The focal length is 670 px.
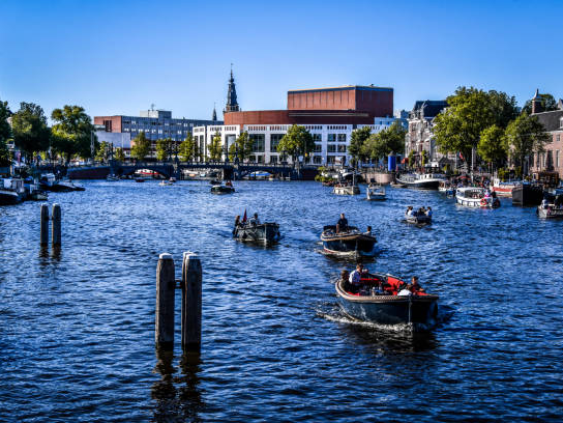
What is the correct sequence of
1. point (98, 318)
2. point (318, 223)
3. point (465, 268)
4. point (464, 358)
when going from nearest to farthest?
point (464, 358) → point (98, 318) → point (465, 268) → point (318, 223)

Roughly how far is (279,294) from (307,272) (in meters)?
7.19

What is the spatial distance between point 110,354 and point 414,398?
11.6 metres

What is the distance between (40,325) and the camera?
29641 mm

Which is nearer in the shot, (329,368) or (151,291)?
(329,368)

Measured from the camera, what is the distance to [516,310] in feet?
109

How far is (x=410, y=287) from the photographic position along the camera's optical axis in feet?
94.2

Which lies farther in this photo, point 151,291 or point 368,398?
point 151,291

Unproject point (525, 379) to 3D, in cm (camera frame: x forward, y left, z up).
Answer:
(2355, -852, -588)

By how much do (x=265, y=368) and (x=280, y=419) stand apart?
13.8 feet

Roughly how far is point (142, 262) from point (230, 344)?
69.8 feet

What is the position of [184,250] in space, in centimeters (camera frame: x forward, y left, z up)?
(5348, 768, -308)

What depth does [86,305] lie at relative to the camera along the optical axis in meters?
33.5

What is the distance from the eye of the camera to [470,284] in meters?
39.9

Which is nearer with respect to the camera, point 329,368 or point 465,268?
point 329,368

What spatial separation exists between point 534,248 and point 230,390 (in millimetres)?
40750

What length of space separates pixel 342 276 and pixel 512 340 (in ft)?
26.3

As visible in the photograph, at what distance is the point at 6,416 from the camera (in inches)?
790

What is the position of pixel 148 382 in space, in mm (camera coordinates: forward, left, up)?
(22850, 4507, -5771)

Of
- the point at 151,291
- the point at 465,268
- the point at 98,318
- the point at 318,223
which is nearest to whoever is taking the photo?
the point at 98,318

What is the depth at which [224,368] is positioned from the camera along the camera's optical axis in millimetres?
24331

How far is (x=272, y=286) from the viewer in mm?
38938

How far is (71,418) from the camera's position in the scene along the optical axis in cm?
1999
